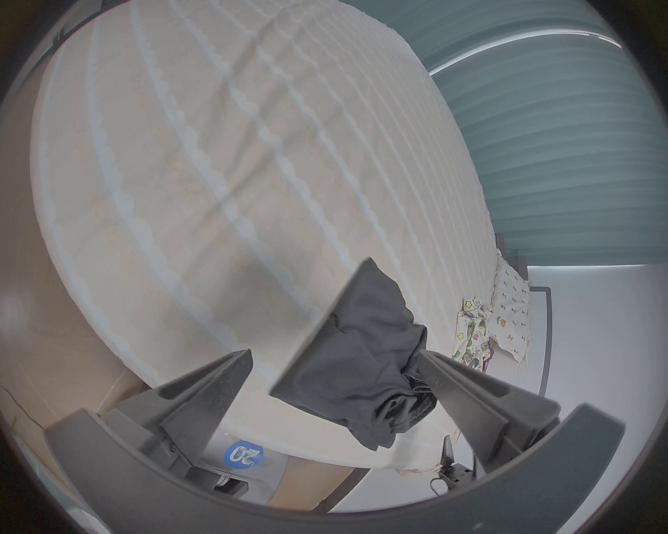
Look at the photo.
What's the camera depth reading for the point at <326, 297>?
202 mm
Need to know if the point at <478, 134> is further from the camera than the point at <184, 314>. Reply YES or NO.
YES
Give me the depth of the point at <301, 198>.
185 mm
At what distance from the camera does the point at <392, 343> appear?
230 mm
